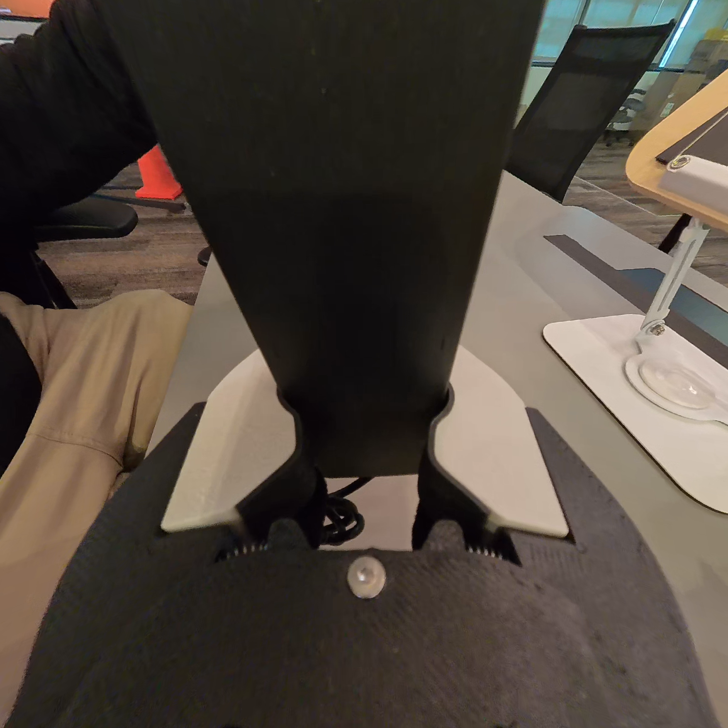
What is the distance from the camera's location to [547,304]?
41.5 cm

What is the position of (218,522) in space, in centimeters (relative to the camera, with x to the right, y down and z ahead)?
(-2.8, 3.1, 6.1)

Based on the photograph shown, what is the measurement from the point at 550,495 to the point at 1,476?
0.349 metres

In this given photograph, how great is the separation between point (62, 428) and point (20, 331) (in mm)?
135

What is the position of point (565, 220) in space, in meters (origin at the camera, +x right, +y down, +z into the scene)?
(0.410, -0.293, 0.629)

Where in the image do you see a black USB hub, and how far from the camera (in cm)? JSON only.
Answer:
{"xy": [347, 192], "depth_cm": 4.8}

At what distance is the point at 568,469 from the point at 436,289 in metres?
0.052

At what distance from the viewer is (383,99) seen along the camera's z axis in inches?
1.58

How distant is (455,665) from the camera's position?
0.134 ft

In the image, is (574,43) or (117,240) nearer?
(574,43)

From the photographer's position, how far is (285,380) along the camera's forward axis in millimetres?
82

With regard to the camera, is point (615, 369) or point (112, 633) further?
point (615, 369)

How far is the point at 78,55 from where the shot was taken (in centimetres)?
24.9

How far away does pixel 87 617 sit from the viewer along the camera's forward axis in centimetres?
4.8

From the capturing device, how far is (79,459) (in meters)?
0.265

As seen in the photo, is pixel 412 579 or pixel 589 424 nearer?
pixel 412 579

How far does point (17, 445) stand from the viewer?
0.805ft

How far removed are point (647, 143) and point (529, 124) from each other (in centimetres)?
120.5
